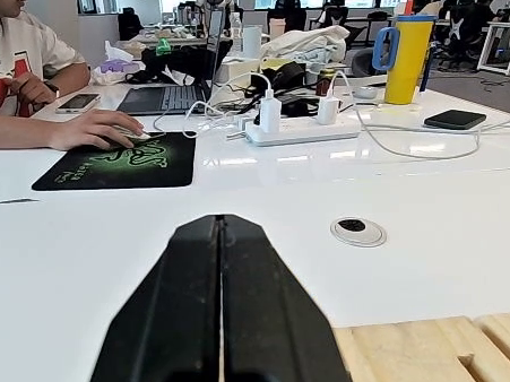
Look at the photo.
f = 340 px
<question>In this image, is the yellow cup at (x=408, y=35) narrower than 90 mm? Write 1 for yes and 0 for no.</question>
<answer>0</answer>
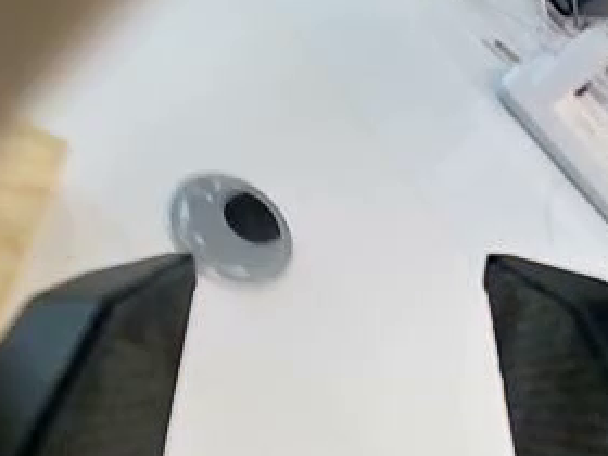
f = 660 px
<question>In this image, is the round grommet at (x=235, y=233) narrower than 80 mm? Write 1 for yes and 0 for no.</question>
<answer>1</answer>
